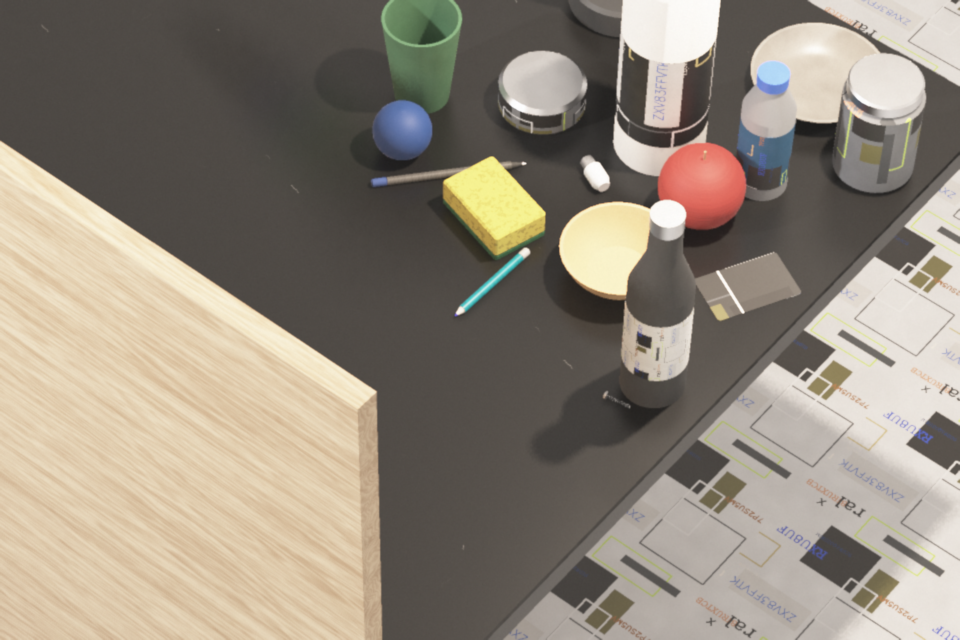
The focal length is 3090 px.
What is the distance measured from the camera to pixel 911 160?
9.559ft

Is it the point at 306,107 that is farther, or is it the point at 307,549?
the point at 306,107

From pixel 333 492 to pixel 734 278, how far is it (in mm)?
724

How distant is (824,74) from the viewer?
9.919ft

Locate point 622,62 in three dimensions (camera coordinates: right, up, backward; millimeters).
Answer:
(132, 239, -2865)

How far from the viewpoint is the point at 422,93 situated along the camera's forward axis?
296.2cm

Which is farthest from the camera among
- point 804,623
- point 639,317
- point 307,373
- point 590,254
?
point 804,623

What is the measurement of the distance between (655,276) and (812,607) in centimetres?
106.3

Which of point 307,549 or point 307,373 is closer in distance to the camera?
point 307,373

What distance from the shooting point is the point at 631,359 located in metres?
2.730

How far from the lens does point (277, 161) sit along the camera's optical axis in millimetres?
2949

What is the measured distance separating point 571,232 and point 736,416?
3.202 feet

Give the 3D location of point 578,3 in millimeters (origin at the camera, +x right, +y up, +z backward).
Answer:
(97, 312, -3050)

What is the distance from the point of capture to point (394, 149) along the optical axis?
9.571 ft

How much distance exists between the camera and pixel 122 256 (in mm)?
2234

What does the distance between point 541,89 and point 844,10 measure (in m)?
1.351

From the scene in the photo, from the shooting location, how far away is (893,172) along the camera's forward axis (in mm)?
2906
